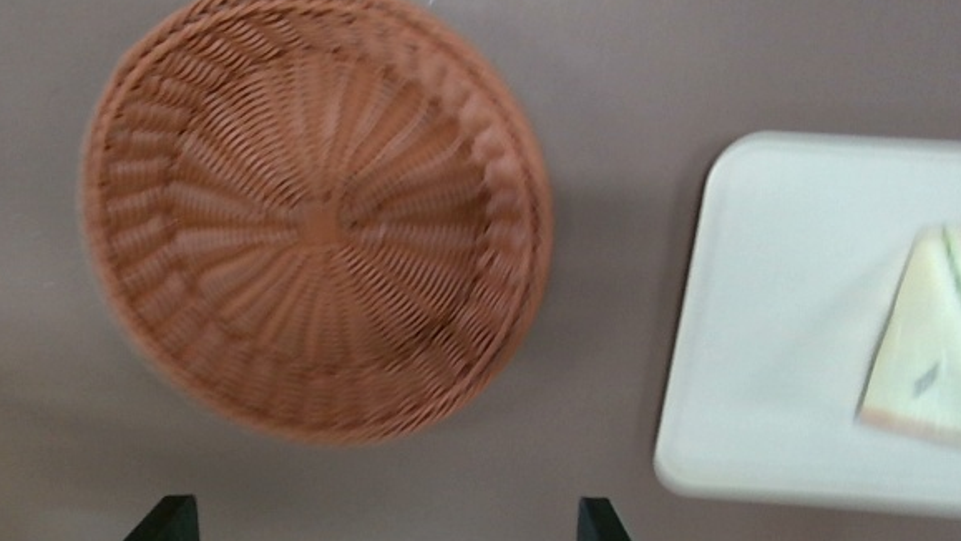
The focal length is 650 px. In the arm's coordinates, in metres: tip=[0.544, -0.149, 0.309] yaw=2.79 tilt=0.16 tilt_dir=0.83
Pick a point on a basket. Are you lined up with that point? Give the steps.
Basket: pixel (312, 208)
Where the gripper would land: (445, 246)
Gap right in the picture ~ -0.090 m
Gap up in the picture ~ 0.025 m
Picture right, in the arm's axes = (cos(yaw), sin(yaw)) = (cos(2.79), sin(2.79)) = (-0.939, 0.344)
Picture up, in the arm's axes = (-sin(yaw), cos(yaw)) = (-0.344, -0.939)
Move = gap right * picture right + gap up * picture up = -0.090 * (-0.939, 0.344) + 0.025 * (-0.344, -0.939) = (0.076, -0.054) m
Target = tip + move = (0.544, -0.149) + (0.076, -0.054) = (0.620, -0.203) m
Distance to move = sqrt(0.076**2 + (-0.054)**2) = 0.093 m
Lined up (within 0.02 m)? 0.093 >= 0.02, so no
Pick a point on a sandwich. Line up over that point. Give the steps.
Sandwich: pixel (923, 344)
Where the gripper would land: (445, 246)
Gap right in the picture ~ 0.331 m
Gap up in the picture ~ -0.069 m
Picture right, in the arm's axes = (cos(yaw), sin(yaw)) = (cos(2.79), sin(2.79)) = (-0.939, 0.344)
Picture up, in the arm's axes = (-sin(yaw), cos(yaw)) = (-0.344, -0.939)
Move = gap right * picture right + gap up * picture up = 0.331 * (-0.939, 0.344) + (-0.069) * (-0.344, -0.939) = (-0.287, 0.179) m
Target = tip + move = (0.544, -0.149) + (-0.287, 0.179) = (0.257, 0.030) m
Distance to move = sqrt((-0.287)**2 + 0.179**2) = 0.338 m
Already lined up (within 0.02 m)? 0.338 >= 0.02, so no
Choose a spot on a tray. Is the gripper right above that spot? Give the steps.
Tray: pixel (784, 307)
Where the gripper would land: (445, 246)
Gap right in the picture ~ 0.236 m
Gap up in the picture ~ -0.045 m
Picture right, in the arm's axes = (cos(yaw), sin(yaw)) = (cos(2.79), sin(2.79)) = (-0.939, 0.344)
Picture up, in the arm's axes = (-sin(yaw), cos(yaw)) = (-0.344, -0.939)
Move = gap right * picture right + gap up * picture up = 0.236 * (-0.939, 0.344) + (-0.045) * (-0.344, -0.939) = (-0.206, 0.123) m
Target = tip + move = (0.544, -0.149) + (-0.206, 0.123) = (0.338, -0.026) m
Distance to move = sqrt((-0.206)**2 + 0.123**2) = 0.240 m
Lined up (within 0.02 m)? 0.240 >= 0.02, so no
